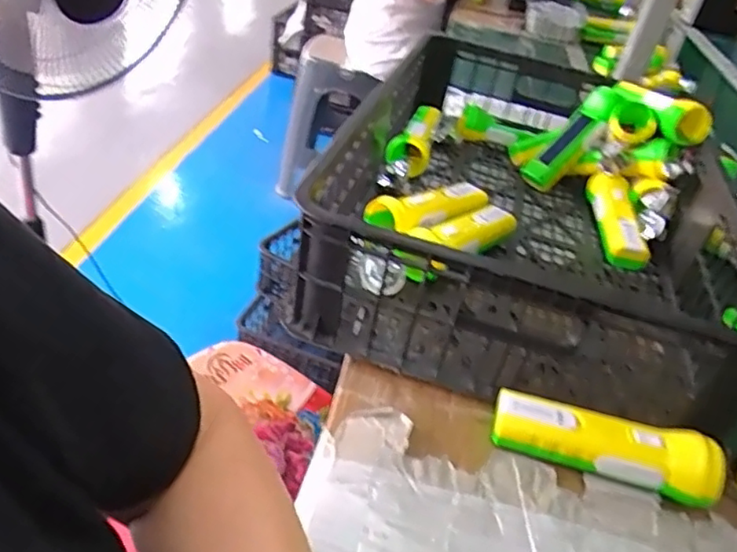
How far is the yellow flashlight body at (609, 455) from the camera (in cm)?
47.4
